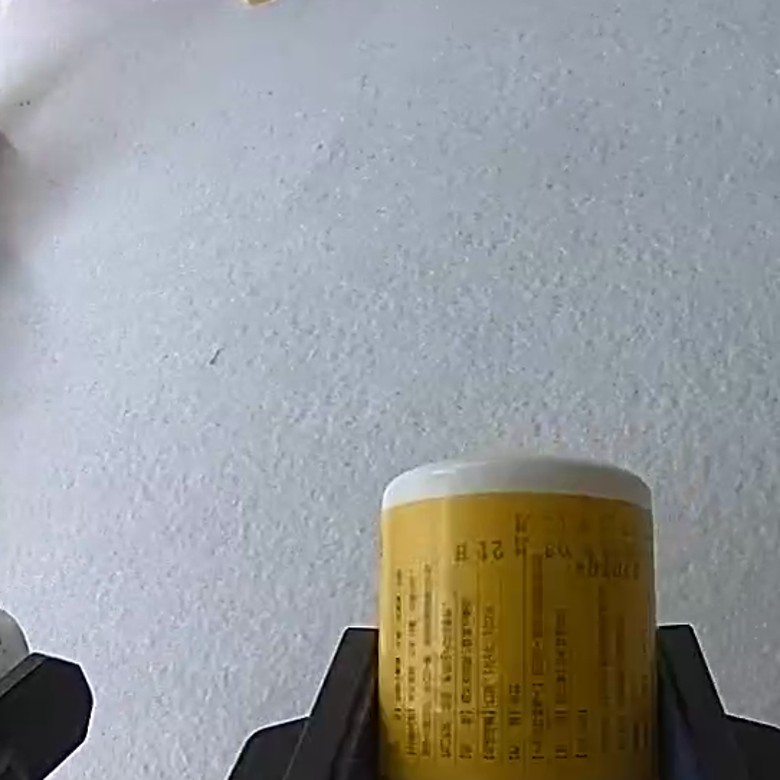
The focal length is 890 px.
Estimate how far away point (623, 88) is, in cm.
24.1
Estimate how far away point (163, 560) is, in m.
0.212
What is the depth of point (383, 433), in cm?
21.2
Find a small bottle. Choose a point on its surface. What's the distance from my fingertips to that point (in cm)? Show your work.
Where the fingertips would meet: at (527, 669), depth ≈ 12.9 cm
Small bottle: at (513, 567), depth ≈ 9.6 cm
Ahead = object depth − fingertip depth = 9.6 − 12.9 = -3.3 cm
Right of the fingertips ≈ -0.2 cm
Down from the fingertips ≈ -2.1 cm
Straight-line distance = √(ahead² + right² + down²) = √((-3.3)² + (-0.2)² + (-2.1)²) = 3.9 cm
